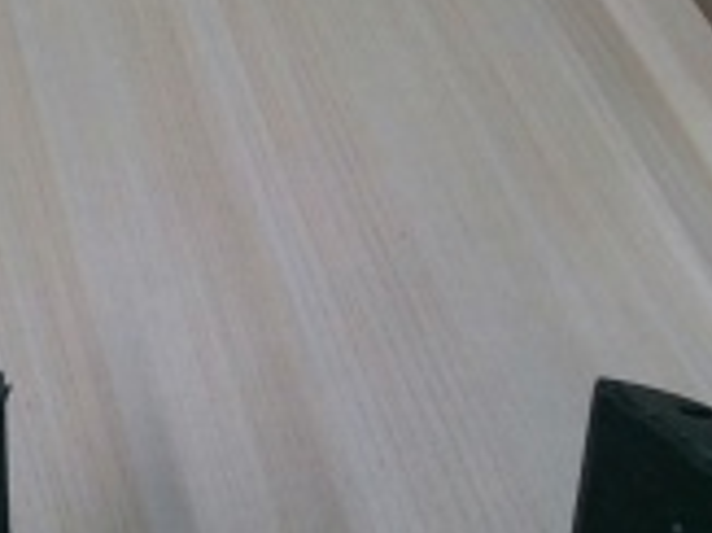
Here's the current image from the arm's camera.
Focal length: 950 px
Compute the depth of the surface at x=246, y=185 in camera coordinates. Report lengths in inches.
6.9 in.
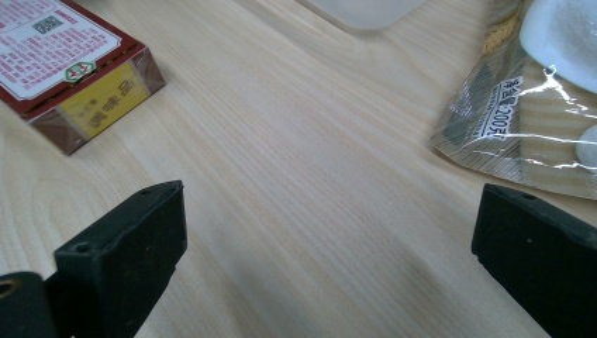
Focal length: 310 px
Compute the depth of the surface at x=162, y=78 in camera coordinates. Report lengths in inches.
6.6 in.
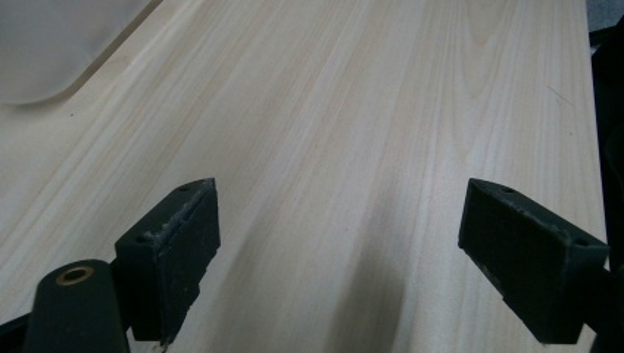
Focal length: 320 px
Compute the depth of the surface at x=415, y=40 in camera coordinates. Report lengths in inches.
7.2 in.
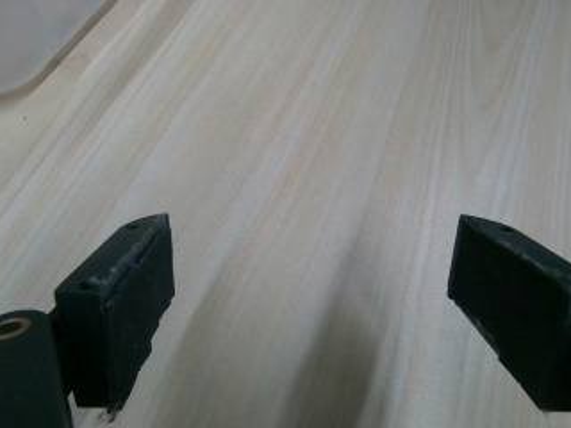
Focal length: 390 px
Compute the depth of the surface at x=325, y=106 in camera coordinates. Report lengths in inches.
6.6 in.
